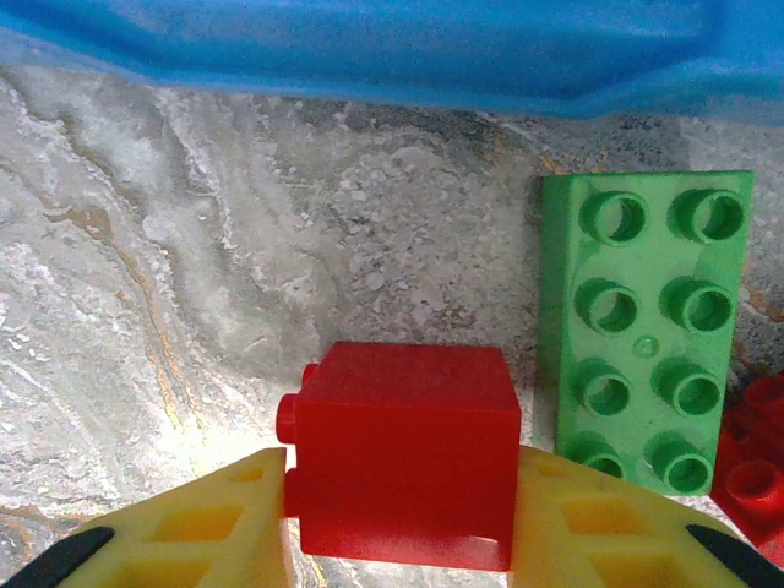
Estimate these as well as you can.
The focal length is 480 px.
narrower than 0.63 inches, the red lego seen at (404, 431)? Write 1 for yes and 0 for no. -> 0
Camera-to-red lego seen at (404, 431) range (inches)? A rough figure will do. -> about 3 inches
